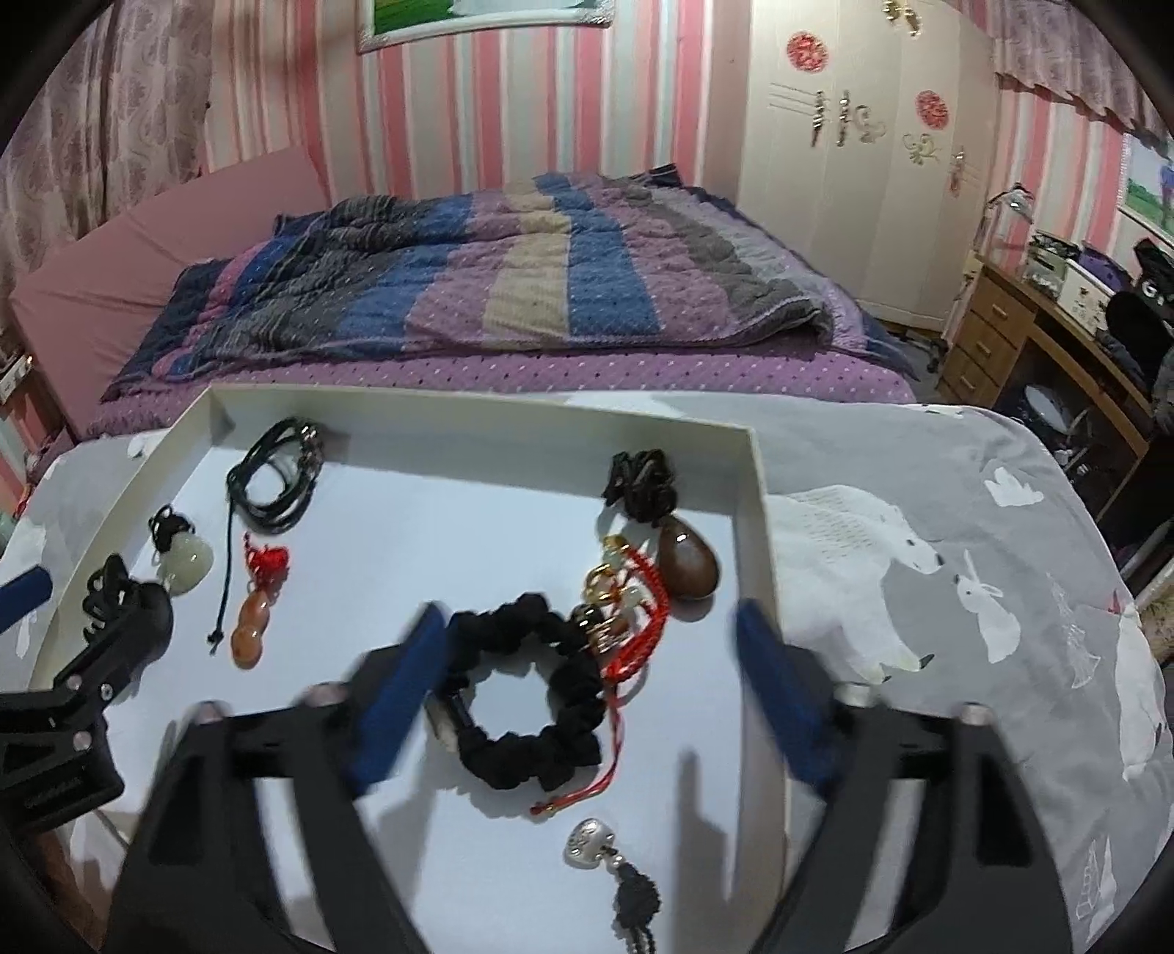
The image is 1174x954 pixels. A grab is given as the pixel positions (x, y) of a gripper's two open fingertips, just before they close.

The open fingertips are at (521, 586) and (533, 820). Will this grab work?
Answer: Yes

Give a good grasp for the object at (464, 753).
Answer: [[522, 584], [599, 809]]

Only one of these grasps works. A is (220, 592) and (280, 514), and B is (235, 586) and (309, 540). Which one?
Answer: B

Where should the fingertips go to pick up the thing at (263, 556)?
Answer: [[235, 581], [307, 572]]

